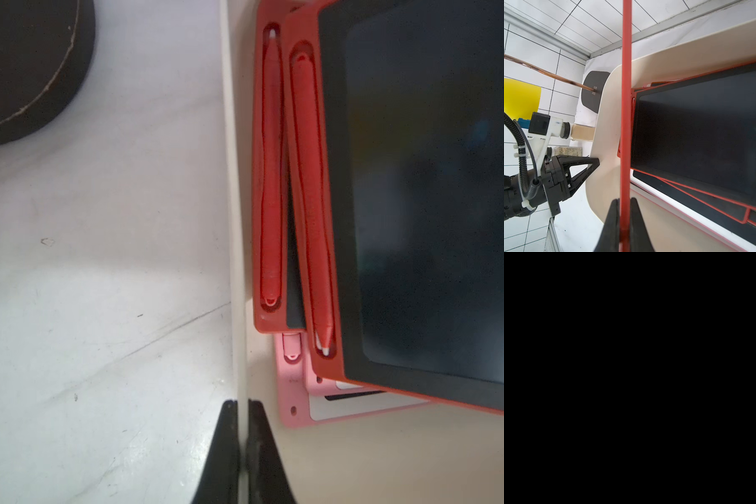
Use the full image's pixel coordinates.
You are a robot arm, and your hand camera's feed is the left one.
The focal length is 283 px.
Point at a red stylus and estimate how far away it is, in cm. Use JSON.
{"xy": [270, 174], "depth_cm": 12.6}
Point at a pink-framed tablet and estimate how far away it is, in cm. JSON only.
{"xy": [291, 392], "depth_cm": 14.9}
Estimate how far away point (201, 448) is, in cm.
15.9
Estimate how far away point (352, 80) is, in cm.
11.6
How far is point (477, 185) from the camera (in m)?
0.090
